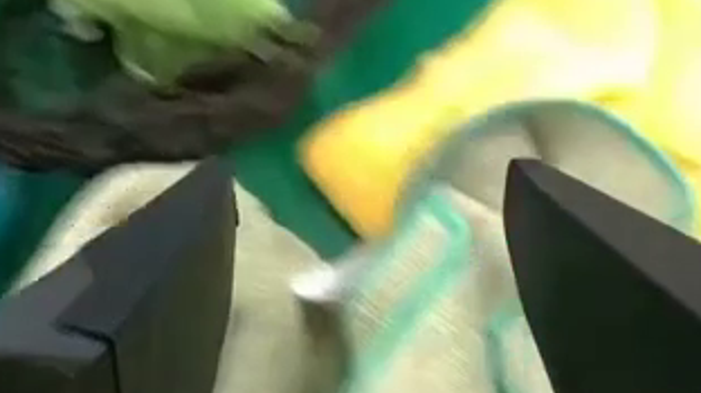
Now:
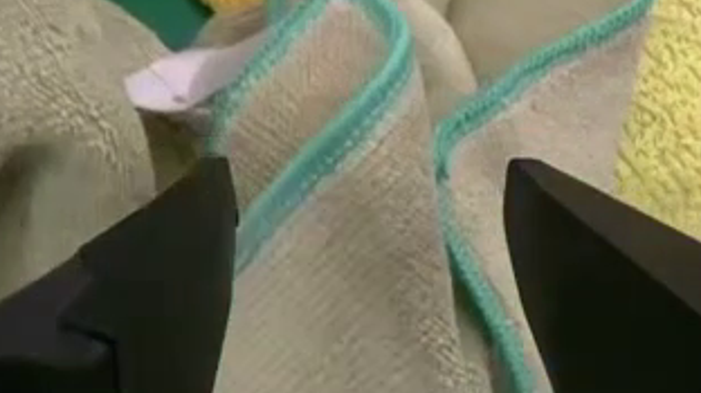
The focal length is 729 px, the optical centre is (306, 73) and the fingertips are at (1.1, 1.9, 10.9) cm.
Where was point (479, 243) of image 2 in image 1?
out of view
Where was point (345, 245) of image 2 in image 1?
[420, 381]
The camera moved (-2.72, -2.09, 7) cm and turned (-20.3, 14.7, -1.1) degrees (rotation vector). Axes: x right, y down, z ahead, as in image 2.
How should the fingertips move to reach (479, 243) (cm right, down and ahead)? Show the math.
In image 1: out of view, so can't triangulate
Depth by eye ≈ 14.0 cm
Right of the camera = (x − centre x) × depth ÷ focal length = (479 − 306) × 14.0 ÷ 729 = 3.3 cm
Down from the camera = (y − centre y) × depth ÷ focal length = (243 − 73) × 14.0 ÷ 729 = 3.3 cm
From the fingertips = (right, down, depth) − fingertips = (3.3, 3.3, 14.0) − (1.1, 1.9, 10.9) = (2.2, 1.4, 3.1) cm
Between the fingers? no
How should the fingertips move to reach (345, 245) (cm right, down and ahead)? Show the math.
In image 1: (420, 381)
Lens distortion: small
With the camera's turn undone = (420, 381) rotated by (20.3, -14.7, 1.1) degrees = (225, 104)
Disparity in y = 104 − 245 = -141 px
Pixels from centre = 104 − 73 = 31 px
Depth = (focal length × move down − pixels from centre × move ahead) ÷ disparity = (729 × (-2.09) − 31 × 7) ÷ (-141) = (-1523.61 − 217) ÷ (-141) = -1740.61 ÷ (-141) = 12.3 cm
Right of the camera = (x − centre x) × depth ÷ focal length = (345 − 306) × 12.3 ÷ 729 = 0.7 cm
Down from the camera = (y − centre y) × depth ÷ focal length = (245 − 73) × 12.3 ÷ 729 = 2.9 cm
From the fingertips = (right, down, depth) − fingertips = (0.7, 2.9, 12.3) − (1.1, 1.9, 10.9) = (-0.4, 1.0, 1.4) cm
Between the fingers? maybe
